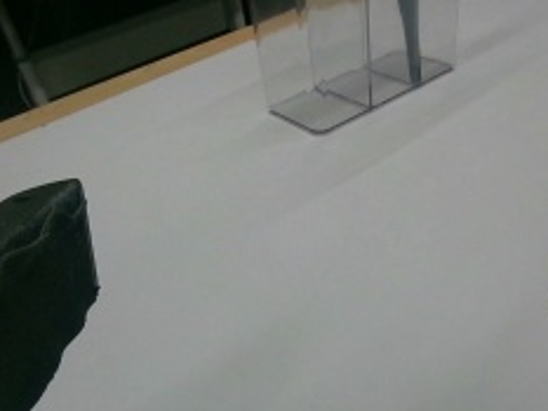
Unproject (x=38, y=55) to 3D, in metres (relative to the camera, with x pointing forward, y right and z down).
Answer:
(1.620, -0.729, -0.467)

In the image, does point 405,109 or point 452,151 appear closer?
point 452,151

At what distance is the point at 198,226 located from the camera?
0.835 feet

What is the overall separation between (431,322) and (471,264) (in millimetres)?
37

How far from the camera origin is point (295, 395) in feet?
0.549

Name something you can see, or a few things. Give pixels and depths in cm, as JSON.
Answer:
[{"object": "organizer", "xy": [356, 24], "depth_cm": 29.3}]

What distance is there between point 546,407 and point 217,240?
5.92 inches

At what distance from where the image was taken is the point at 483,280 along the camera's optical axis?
0.645ft

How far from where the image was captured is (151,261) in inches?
9.32

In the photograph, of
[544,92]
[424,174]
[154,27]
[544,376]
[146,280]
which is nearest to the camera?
[544,376]

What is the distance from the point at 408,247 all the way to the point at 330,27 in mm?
136

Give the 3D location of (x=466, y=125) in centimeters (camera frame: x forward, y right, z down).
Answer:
(29.7, 11.3, -4.7)

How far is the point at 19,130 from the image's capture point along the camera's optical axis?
41.0cm

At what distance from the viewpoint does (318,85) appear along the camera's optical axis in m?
0.297

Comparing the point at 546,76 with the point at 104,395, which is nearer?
the point at 104,395

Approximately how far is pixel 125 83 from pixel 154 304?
13.08 inches

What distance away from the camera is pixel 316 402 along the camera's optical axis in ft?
0.538

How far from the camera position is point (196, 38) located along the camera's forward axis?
1941 millimetres
